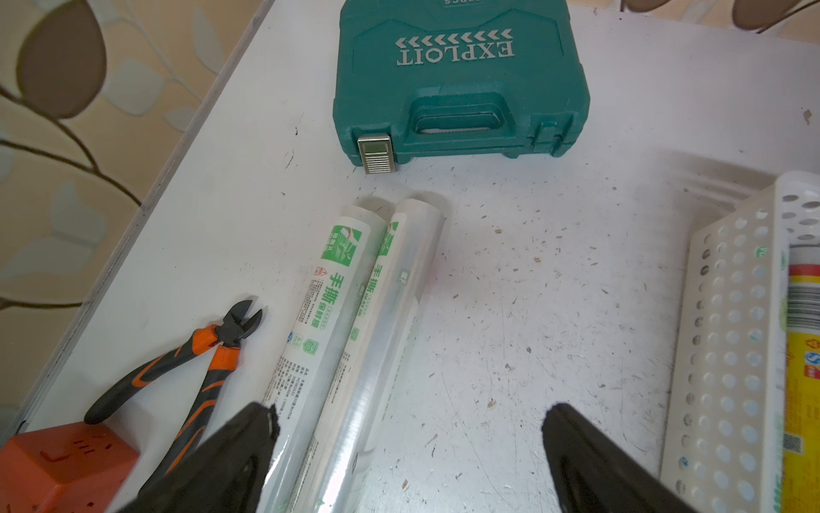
Q1. How far is it from the fingertips to the orange socket block? In millimetres, please.
A1. about 304 millimetres

Q2. Give the distance from the end effector fingertips to the green tool case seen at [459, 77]. In millimetres, please.
A2. about 283 millimetres

